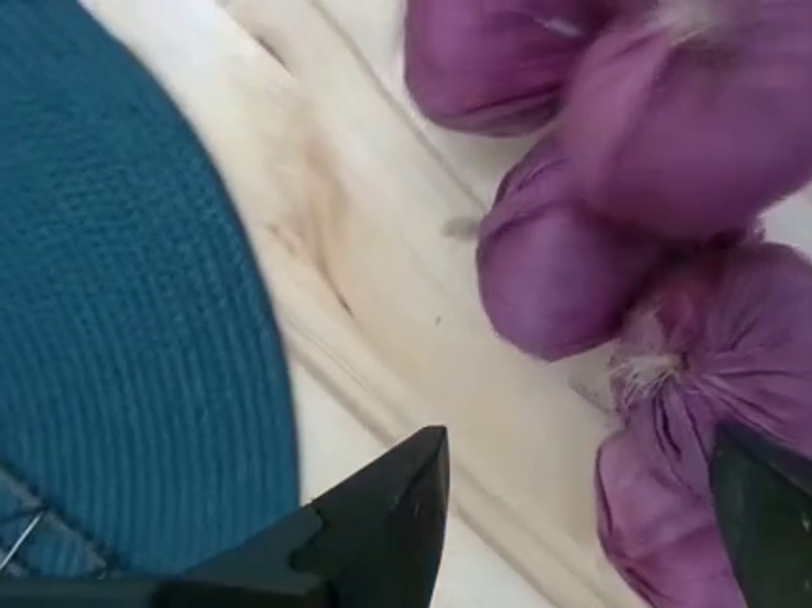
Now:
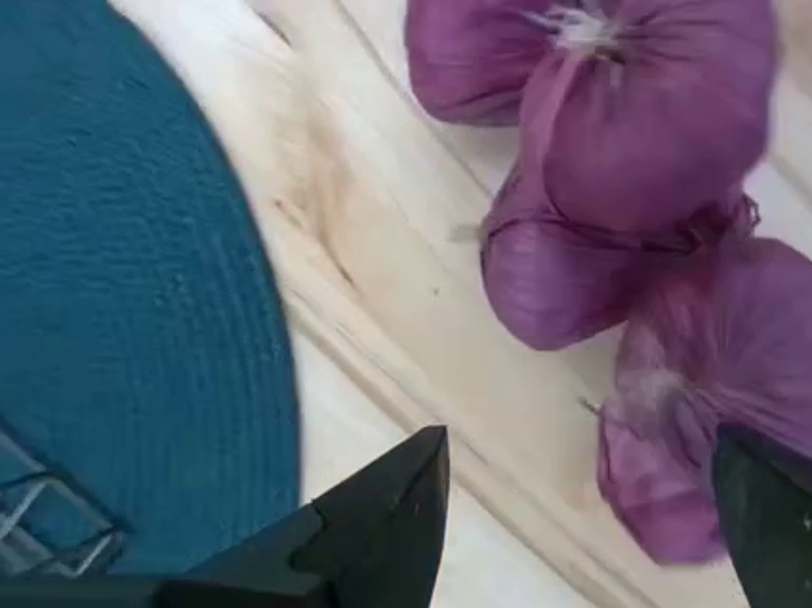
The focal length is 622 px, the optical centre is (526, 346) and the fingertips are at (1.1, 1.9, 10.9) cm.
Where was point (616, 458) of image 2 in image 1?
[617, 507]
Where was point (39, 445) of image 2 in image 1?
[32, 478]
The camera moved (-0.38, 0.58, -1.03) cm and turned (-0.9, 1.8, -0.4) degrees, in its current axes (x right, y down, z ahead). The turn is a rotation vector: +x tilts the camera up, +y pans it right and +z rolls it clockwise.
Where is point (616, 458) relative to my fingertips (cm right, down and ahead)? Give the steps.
In image 1: (617, 507)
Lens distortion: small
Without the rotation = (617, 507) rotated by (0.9, -1.8, 0.4) degrees = (596, 497)
Disparity in y = 497 - 458 = 39 px
Pixels from centre = 497 - 346 = 151 px
Depth = (focal length * move down - pixels from centre * move ahead) / disparity = (622 * 0.58 - 151 * (-1.03)) / 39 = (360.76 - (-155.53)) / 39 = 516.29 / 39 = 13.2 cm
Right of the camera = (x - centre x) * depth / focal length = (616 - 526) * 13.2 / 622 = 1.9 cm
Down from the camera = (y - centre y) * depth / focal length = (458 - 346) * 13.2 / 622 = 2.4 cm
Offset = (right, down, depth) - fingertips = (1.9, 2.4, 13.2) - (1.1, 1.9, 10.9) = (0.8, 0.5, 2.3) cm
Is that point where the fingertips would close? no
